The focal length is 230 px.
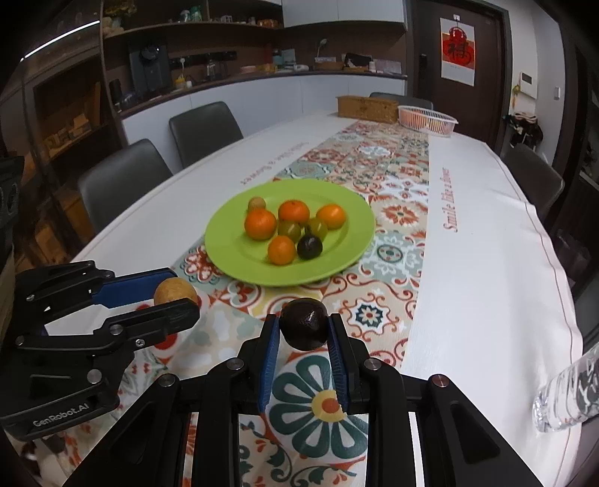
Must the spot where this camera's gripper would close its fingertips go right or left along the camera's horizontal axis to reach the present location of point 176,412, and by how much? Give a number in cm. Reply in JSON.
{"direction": "left", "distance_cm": 4.1}

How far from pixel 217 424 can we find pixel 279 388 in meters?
0.130

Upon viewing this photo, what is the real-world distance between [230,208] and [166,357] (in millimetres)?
225

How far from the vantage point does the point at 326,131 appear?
0.679 m

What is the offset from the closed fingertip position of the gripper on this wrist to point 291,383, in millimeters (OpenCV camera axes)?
(-11, 65, 38)

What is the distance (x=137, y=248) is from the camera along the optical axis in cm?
31.2

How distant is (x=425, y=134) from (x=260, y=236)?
2.586 feet

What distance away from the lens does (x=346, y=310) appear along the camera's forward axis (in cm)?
21.4

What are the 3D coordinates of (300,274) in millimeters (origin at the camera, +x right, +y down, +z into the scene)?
(-3, 16, 227)

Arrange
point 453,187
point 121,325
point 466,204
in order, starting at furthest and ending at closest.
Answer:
1. point 453,187
2. point 466,204
3. point 121,325

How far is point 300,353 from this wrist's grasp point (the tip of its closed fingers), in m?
0.073

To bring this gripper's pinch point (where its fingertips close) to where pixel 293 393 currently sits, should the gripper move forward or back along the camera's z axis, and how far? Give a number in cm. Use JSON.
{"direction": "forward", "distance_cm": 3.2}

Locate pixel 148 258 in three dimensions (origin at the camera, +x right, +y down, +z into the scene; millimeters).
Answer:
(-233, 1, 292)

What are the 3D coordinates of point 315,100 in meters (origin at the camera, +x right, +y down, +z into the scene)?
(0.107, -1.360, 1.669)

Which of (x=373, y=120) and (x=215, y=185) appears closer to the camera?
(x=215, y=185)

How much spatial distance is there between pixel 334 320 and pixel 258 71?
2091 millimetres

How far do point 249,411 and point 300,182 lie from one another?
0.349 m

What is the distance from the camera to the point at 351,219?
0.292 meters

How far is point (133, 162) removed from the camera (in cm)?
66.0

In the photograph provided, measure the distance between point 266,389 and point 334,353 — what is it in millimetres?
34

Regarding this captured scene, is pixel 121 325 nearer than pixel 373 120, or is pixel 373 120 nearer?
pixel 121 325

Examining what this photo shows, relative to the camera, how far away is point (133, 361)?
17.7 cm

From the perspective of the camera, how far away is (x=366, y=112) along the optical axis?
31.71 inches

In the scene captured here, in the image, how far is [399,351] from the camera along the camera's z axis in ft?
0.586

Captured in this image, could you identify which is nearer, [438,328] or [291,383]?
[291,383]

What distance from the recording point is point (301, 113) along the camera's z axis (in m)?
1.737

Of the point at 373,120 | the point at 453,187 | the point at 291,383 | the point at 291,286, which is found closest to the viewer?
the point at 291,383
